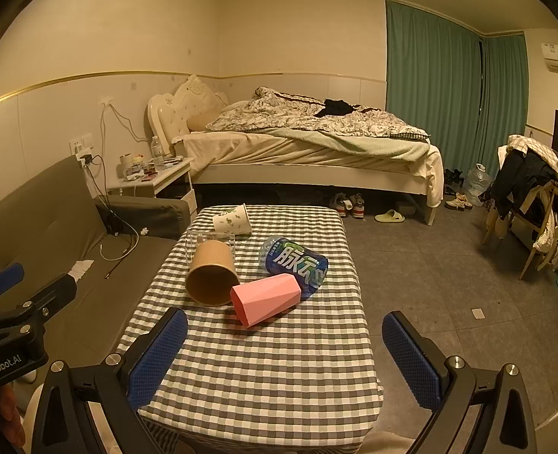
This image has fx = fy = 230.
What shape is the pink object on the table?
A faceted, tapered cup shape
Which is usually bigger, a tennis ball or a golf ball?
A tennis ball
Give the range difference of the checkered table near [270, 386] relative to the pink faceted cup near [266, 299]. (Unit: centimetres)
-7.1
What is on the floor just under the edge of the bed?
Some shoes
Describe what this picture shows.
Robot gripper jaws reach toward a cloth-covered table with several containers lying on it, in a room with a bed, a sofa and curtains.
